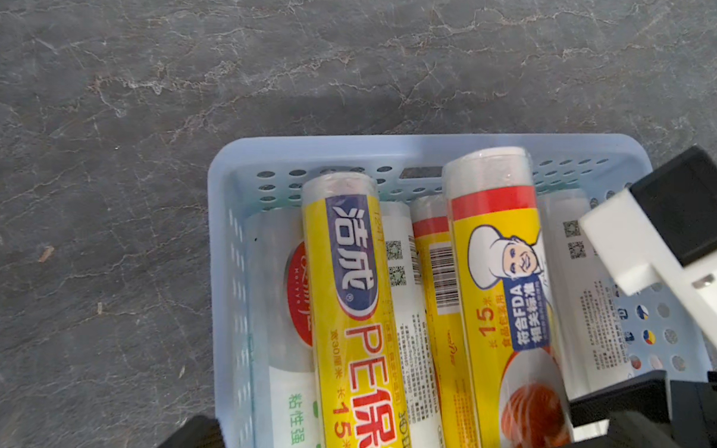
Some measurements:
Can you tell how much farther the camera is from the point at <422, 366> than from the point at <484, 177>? 1.9 inches.
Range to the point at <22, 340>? 8.9 inches.
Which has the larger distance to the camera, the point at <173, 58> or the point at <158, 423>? The point at <173, 58>.
